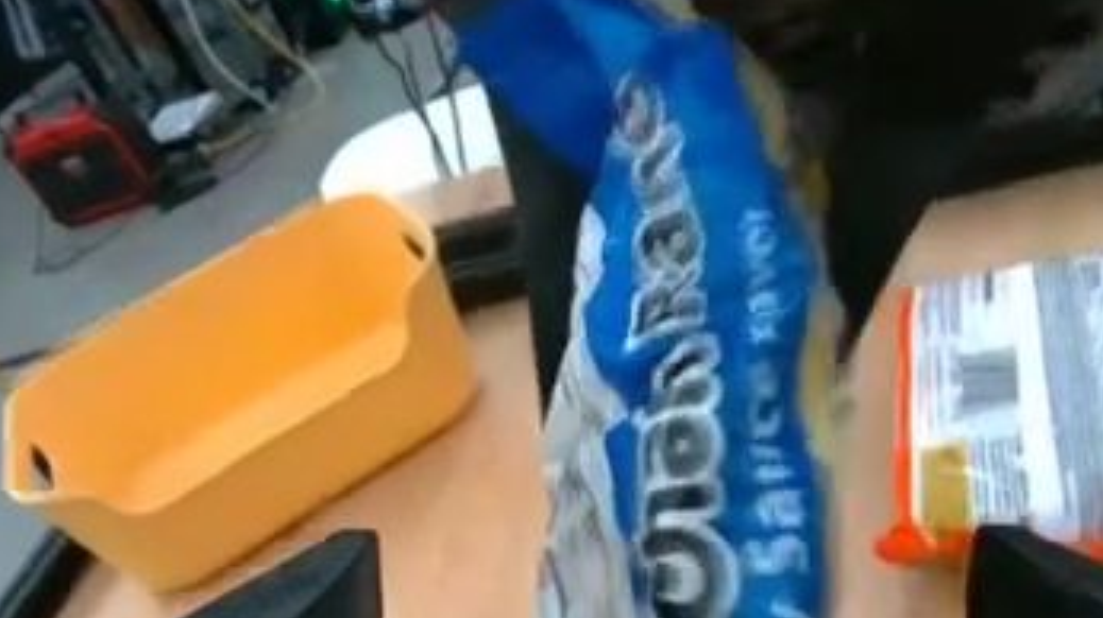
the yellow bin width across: 18 cm
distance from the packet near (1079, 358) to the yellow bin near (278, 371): 38 cm
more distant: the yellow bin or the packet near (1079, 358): the yellow bin
